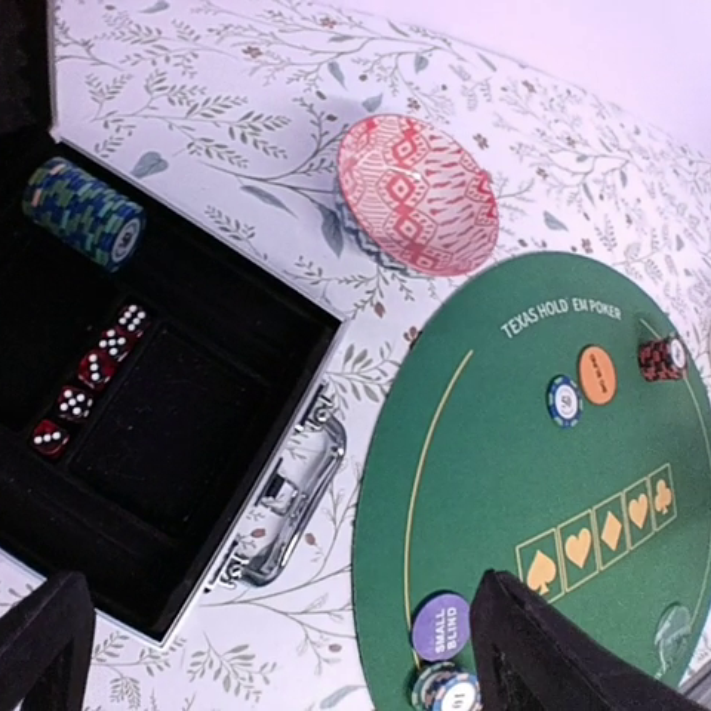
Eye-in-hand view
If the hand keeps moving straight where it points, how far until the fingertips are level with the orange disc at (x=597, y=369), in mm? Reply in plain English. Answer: The remaining forward travel before the fingers are even with the orange disc at (x=597, y=369) is 265 mm.
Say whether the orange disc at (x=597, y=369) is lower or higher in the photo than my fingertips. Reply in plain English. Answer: In the photo, the orange disc at (x=597, y=369) appears higher than the fingertips.
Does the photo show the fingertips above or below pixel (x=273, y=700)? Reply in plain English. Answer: The fingertips appear above pixel (x=273, y=700) in the photo.
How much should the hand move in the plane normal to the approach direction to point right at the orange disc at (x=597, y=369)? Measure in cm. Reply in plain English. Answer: To line the gripper up with the orange disc at (x=597, y=369) in its own frame, it should move 26.5 cm right and 8.8 cm down.
